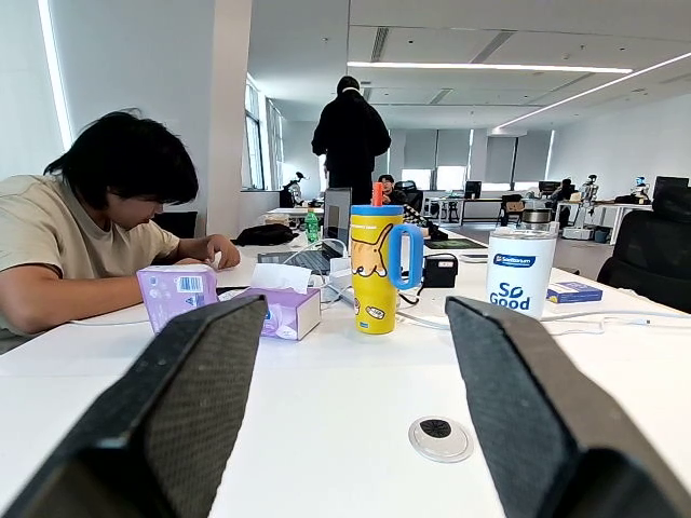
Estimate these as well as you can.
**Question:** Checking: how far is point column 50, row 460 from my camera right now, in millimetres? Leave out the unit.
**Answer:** 44

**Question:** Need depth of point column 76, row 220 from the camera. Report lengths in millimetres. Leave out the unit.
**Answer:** 732

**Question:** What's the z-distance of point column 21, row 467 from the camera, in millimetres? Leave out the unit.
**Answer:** 269

